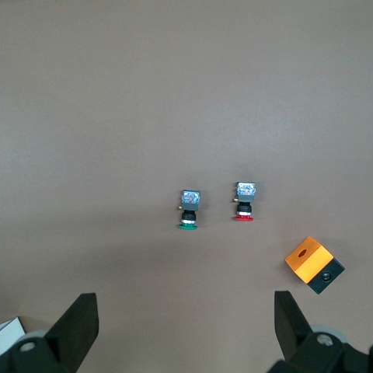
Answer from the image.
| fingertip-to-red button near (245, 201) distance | 17in |
